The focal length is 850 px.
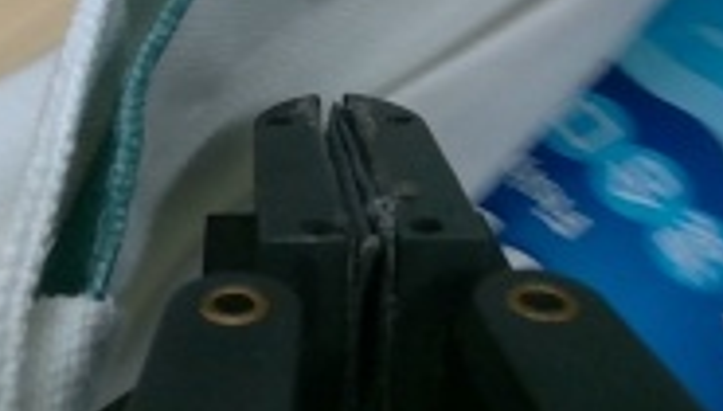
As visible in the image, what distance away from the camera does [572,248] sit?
0.182 m

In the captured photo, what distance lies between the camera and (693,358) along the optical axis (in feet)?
0.591

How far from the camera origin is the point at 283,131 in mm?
103

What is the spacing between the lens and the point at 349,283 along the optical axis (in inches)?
3.20

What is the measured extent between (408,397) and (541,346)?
0.019 meters

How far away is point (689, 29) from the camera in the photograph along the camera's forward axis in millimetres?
193

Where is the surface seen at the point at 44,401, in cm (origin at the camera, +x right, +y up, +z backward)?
(-3.7, -2.3, -9.8)

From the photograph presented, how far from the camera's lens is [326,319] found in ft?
0.268

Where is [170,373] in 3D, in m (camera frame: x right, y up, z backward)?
(-0.014, -0.012, -0.063)

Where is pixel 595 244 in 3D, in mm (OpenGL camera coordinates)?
(47, -7, -182)

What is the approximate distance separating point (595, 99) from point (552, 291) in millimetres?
123

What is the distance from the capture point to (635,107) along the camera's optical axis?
18.8 centimetres

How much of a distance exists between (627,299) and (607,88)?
45mm

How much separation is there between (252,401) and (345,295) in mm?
22

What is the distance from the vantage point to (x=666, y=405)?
0.205 feet

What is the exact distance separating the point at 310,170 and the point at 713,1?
0.139 m

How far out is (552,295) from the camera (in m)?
0.075

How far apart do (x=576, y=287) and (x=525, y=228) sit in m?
0.107
